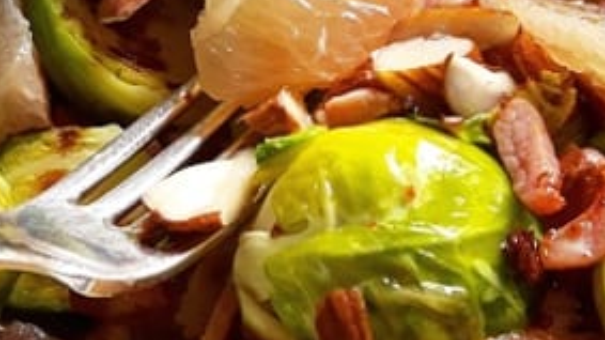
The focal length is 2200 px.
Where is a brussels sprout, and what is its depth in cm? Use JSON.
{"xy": [388, 244], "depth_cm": 26.7}
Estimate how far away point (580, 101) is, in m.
0.29
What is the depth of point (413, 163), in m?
0.27
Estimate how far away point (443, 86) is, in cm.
28.7
